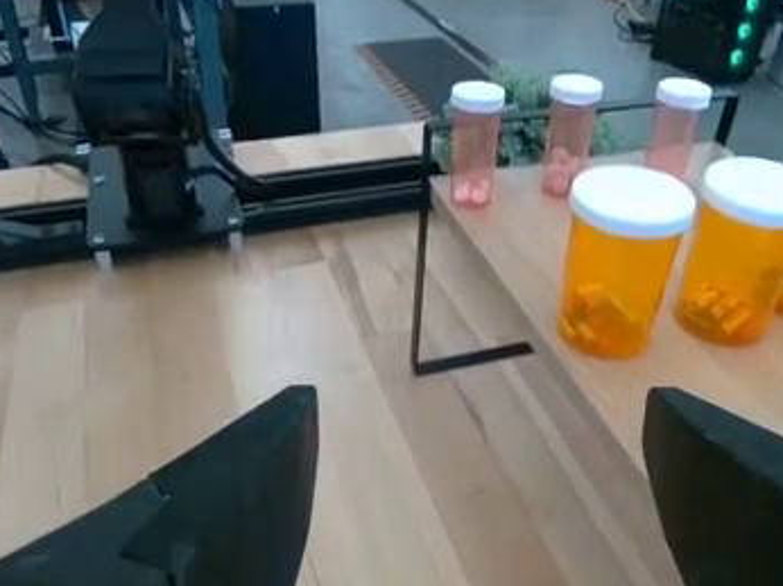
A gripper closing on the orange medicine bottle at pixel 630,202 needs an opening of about 3.9 cm.
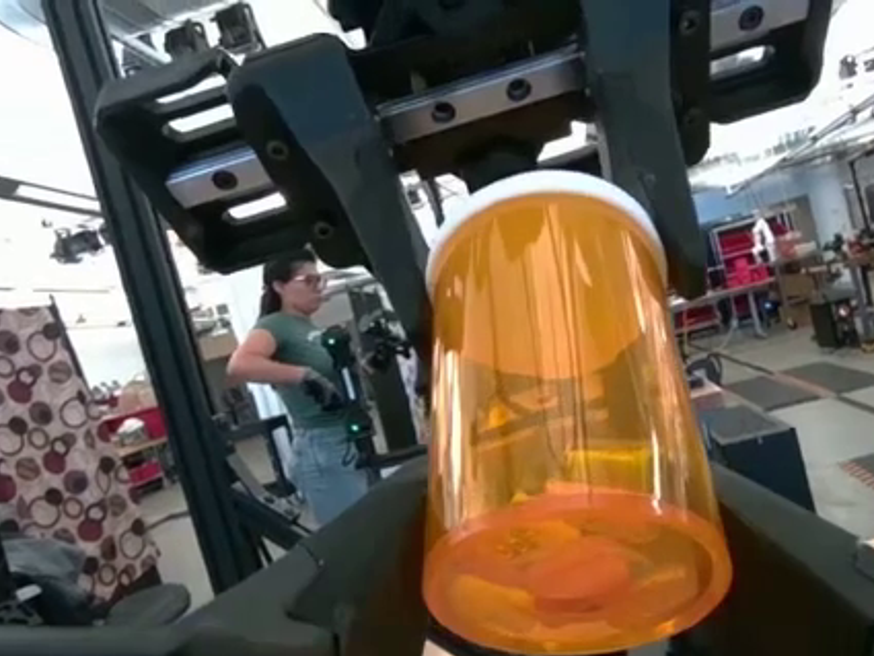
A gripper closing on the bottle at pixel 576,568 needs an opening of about 3.7 cm.
